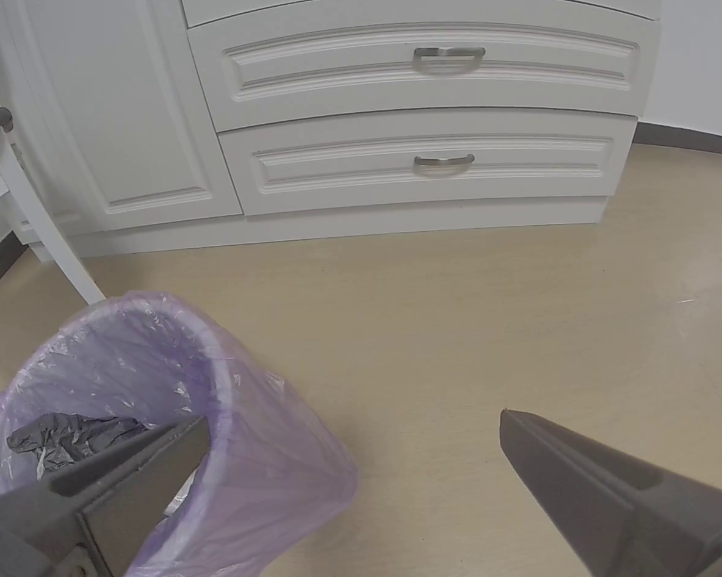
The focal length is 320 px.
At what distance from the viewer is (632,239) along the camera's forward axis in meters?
0.589

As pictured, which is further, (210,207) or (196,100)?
(210,207)

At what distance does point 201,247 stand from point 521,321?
26.87 inches

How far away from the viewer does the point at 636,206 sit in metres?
0.678

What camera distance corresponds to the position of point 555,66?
1.286ft

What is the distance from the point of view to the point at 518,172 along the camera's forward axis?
543mm

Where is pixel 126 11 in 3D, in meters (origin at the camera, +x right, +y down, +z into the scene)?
(-0.377, -0.437, 0.312)

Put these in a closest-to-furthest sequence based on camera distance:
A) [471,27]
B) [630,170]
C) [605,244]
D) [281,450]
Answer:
[281,450] → [471,27] → [605,244] → [630,170]

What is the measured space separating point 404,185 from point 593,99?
0.383 metres

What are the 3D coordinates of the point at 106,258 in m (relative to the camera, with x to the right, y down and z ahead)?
(-0.690, -0.068, 0.706)

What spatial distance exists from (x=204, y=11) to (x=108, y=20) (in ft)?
0.604

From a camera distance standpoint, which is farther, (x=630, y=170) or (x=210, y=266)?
(x=630, y=170)

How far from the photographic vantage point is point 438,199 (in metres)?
0.590

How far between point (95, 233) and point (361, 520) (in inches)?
33.72

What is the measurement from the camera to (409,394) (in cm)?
41.8

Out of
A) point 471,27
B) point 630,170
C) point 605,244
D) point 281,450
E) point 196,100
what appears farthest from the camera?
point 630,170

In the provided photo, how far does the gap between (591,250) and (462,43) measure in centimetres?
48.0

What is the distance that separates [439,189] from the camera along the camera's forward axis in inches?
22.69

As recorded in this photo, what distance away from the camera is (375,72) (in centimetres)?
42.0

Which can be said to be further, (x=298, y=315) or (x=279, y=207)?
(x=279, y=207)

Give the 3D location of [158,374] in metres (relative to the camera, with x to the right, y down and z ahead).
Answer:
(-0.191, 0.085, 0.264)

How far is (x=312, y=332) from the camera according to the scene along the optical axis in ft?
1.657

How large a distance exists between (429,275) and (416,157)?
0.700ft
